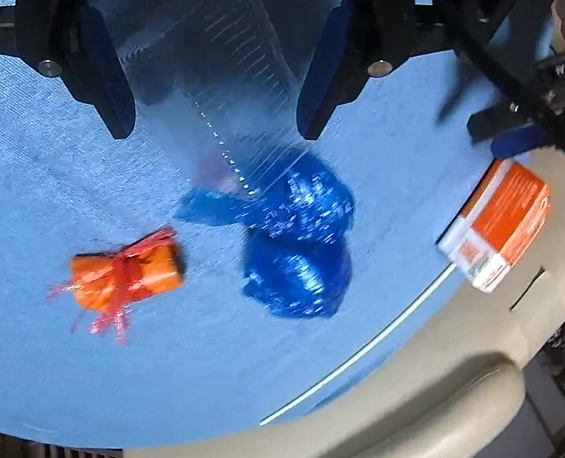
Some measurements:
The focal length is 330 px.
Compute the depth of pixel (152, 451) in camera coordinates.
The distance from the camera to pixel (152, 451) is 57.9 cm.

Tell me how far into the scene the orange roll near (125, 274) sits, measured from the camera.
Looking through the camera, the orange roll near (125, 274) is about 16.6 cm away.

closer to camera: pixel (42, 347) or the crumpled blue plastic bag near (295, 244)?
When pixel (42, 347) and the crumpled blue plastic bag near (295, 244) are compared by distance to the camera, the closer is the crumpled blue plastic bag near (295, 244).

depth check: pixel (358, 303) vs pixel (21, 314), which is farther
Between pixel (21, 314) and pixel (358, 303), the one that lies farther from the camera is pixel (358, 303).

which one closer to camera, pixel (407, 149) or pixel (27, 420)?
Comparing pixel (407, 149) and pixel (27, 420), the smaller distance from the camera belongs to pixel (407, 149).

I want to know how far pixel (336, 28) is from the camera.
In camera coordinates, pixel (336, 28) has a depth of 7.5 cm.

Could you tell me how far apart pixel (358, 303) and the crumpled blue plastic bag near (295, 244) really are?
Between pixel (358, 303) and the crumpled blue plastic bag near (295, 244), the distance is 20.6 cm.

